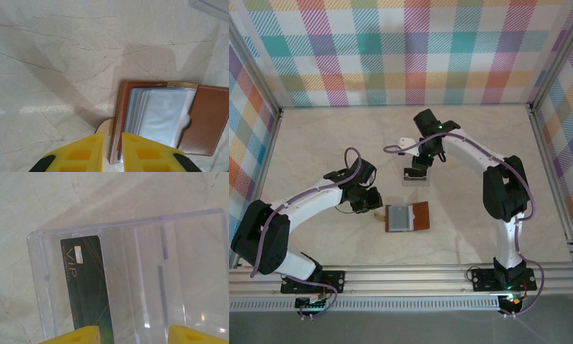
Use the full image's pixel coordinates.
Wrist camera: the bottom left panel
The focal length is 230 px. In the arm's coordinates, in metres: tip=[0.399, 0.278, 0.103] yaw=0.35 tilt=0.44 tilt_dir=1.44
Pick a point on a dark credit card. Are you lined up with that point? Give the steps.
Dark credit card: at (88, 297)
Spot straight below the gripper: (109, 289)
Gap right in the image ≈ -0.017 m
Gap up in the image ≈ 0.003 m
Image right, in the arm's axes = (cos(yaw), sin(yaw)) = (cos(0.35), sin(0.35)) = (0.939, 0.343)
Image up, in the arm's axes = (-sin(yaw), cos(yaw)) = (-0.343, 0.939)
Move = gap right · image right + gap up · image up = -0.017 · (0.939, 0.343) + 0.003 · (-0.343, 0.939) = (-0.017, -0.003) m
New position = tip + move = (0.399, 0.278) + (-0.017, -0.003) = (0.382, 0.275) m
Length of the move = √((-0.017)² + (-0.003)²) = 0.017 m
Lined up (within 0.02 m)? 0.017 < 0.02, so yes
